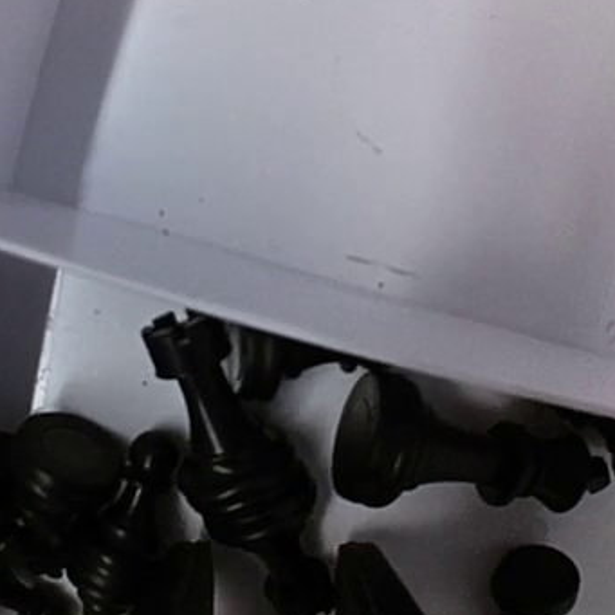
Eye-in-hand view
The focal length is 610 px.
1. How far in front of the tool tip does the white divided tray at pixel <449, 98> sit along the tool axis, ignoring sideways offset (m)?
About 0.025 m.
2. How far to the left or right of where the gripper is pointing is the white divided tray at pixel <449, 98> (m)?
0.025 m to the right.
3. Relative to my fingertips, how far to the side is the glossy black chessman at pixel <242, 477> (m)?
0.005 m to the left.
4. Which direction along the image's vertical axis must the gripper shift to point at the glossy black chessman at pixel <242, 477>?
Up.
